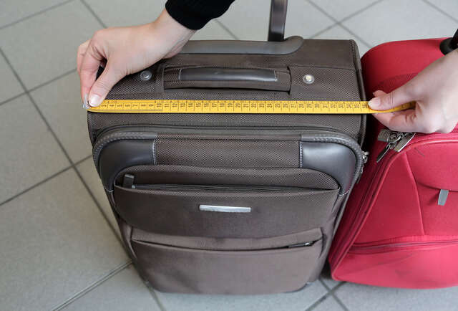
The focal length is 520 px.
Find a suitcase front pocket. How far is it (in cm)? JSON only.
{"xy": [223, 210], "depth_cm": 68.8}
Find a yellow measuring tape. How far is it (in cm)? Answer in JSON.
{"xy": [233, 105], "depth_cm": 67.4}
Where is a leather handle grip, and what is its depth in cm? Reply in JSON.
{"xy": [227, 78], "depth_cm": 68.4}
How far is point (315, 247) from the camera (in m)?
0.778
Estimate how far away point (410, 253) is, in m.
0.774
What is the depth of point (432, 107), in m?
0.617
